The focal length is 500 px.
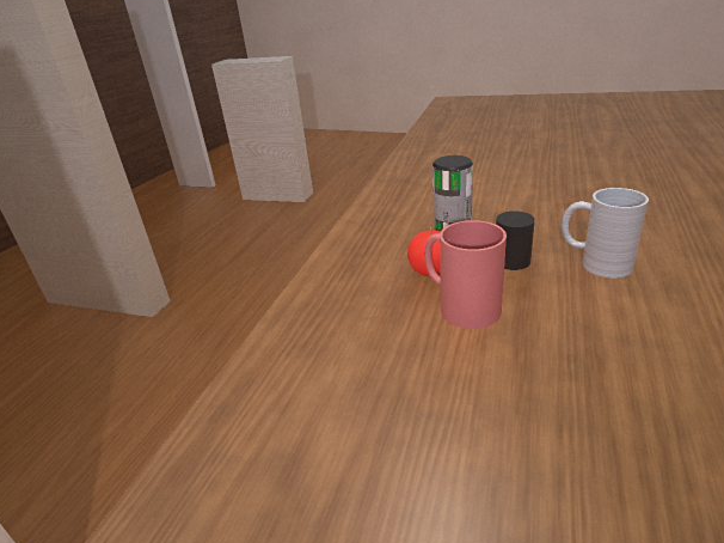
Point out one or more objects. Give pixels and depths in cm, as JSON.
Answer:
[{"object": "mug", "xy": [470, 272], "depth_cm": 59.7}, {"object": "cylinder", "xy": [517, 238], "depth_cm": 72.1}, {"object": "can", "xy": [452, 190], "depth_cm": 81.4}]

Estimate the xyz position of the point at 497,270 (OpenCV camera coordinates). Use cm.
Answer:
(16.4, -0.1, 60.5)

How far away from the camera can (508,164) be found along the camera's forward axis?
1.12m

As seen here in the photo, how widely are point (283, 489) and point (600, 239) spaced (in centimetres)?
52.2

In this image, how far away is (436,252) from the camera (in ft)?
2.34

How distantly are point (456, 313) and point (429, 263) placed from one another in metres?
0.09

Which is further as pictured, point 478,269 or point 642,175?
point 642,175

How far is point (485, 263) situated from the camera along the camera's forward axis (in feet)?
1.94

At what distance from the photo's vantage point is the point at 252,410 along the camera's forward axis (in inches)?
21.82

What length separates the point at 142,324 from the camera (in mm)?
2093

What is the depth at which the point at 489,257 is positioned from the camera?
0.59 meters

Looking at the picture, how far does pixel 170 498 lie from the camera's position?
46.9 centimetres

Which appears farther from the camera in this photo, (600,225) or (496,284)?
(600,225)

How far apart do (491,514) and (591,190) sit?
726 mm

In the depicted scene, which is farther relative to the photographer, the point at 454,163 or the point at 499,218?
the point at 454,163

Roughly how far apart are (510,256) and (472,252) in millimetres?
180

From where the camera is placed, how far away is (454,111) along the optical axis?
1545 mm

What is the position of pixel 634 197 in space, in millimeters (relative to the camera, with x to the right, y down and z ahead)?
(378, -102, 697)
